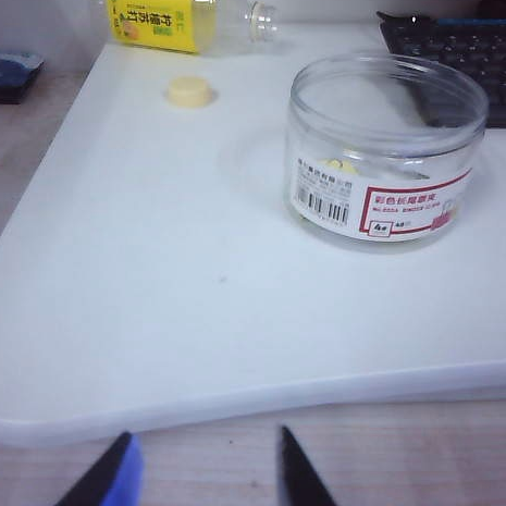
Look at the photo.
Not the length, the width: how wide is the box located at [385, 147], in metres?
About 0.090 metres, judging by the image.

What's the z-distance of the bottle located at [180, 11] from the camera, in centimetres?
Around 42.3 centimetres.

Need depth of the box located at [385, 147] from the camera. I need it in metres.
That's 0.215 metres.

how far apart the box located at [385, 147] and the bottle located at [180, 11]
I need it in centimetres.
About 28.8 centimetres, straight-line.

